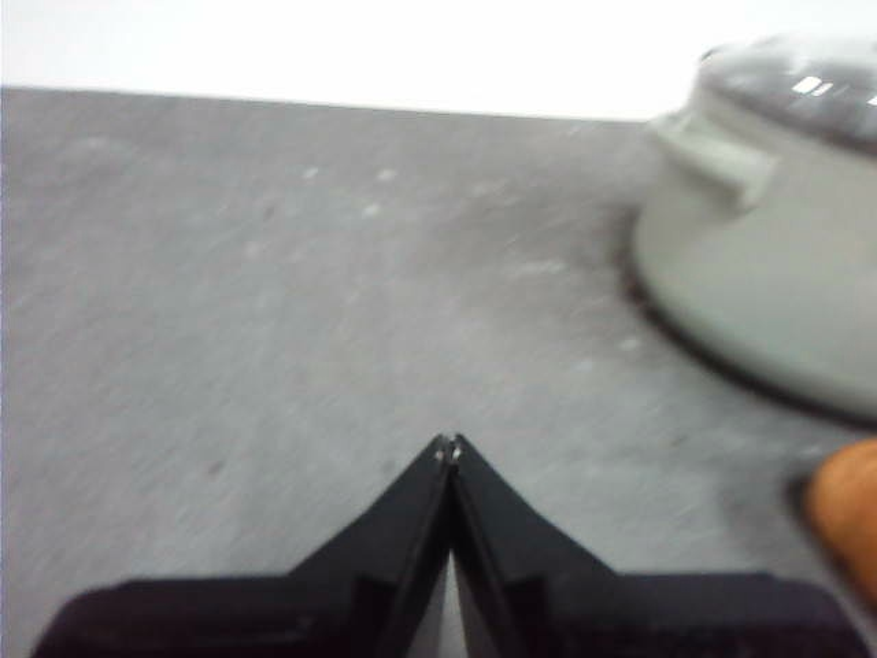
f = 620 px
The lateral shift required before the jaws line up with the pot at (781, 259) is 0.157 m to the right.
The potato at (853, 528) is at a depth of 0.245 m.
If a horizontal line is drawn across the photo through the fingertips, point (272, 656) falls below it.
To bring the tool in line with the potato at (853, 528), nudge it right.
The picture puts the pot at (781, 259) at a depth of 0.295 m.
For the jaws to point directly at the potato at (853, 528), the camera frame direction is down.
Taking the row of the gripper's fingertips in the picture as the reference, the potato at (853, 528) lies below it.
